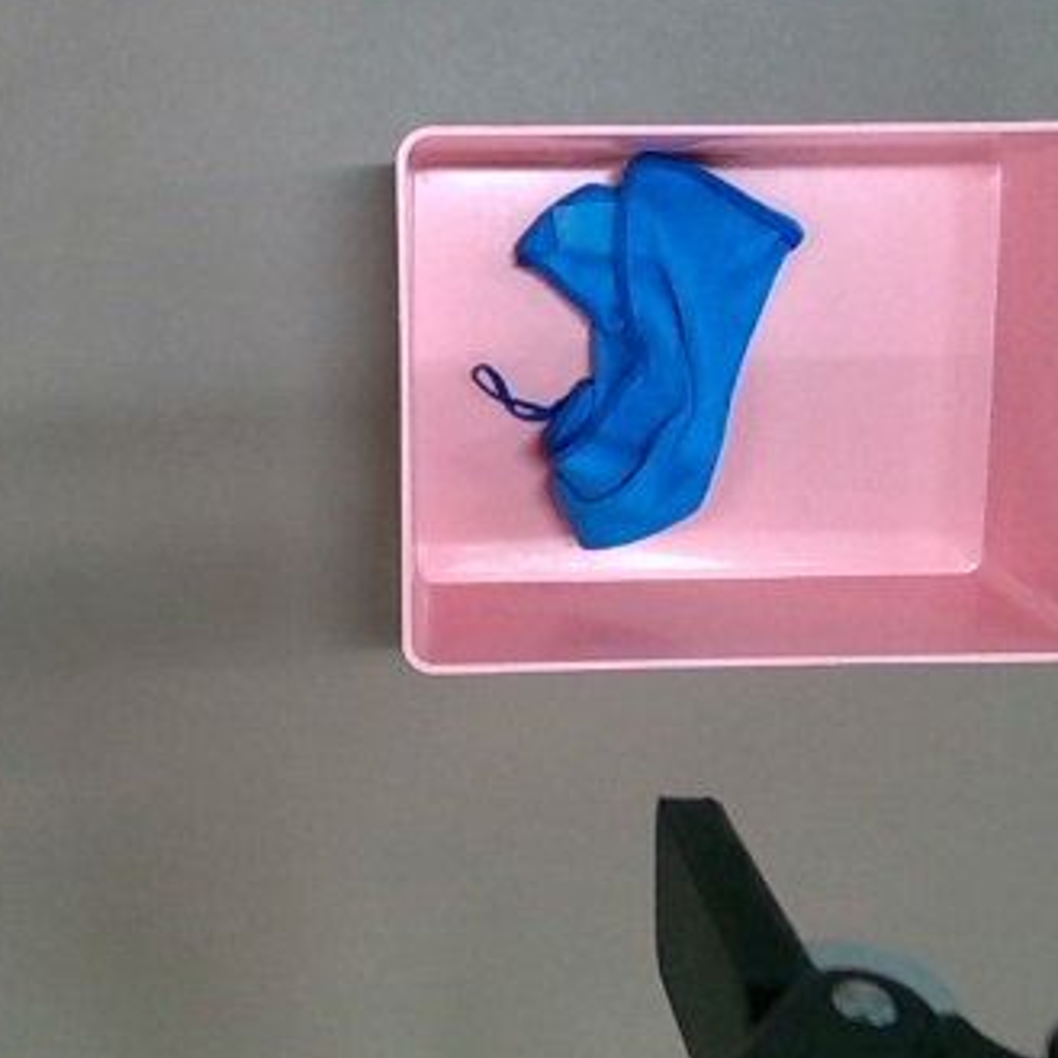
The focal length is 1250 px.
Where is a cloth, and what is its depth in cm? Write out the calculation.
Location: (667, 262)
Endpoints: (560, 506), (689, 163)
Span in the image = √((689 - 560)² + (506 - 163)²) = 366 px
Physical span ≈ 17.7 cm
Distance from the camera = focal length · physical span / span in the image = 1250 · 17.7 / 366 = 60.5 cm
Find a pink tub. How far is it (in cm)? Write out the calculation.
Location: (918, 487)
Endpoints: (771, 129), (775, 663)
Span in the image = √((775 - 771)² + (663 - 129)²) = 534 px
Physical span ≈ 25.0 cm
Distance from the camera = focal length · physical span / span in the image = 1250 · 25.0 / 534 = 58.5 cm
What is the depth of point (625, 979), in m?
0.687
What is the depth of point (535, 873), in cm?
67.8
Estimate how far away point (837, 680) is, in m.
0.664
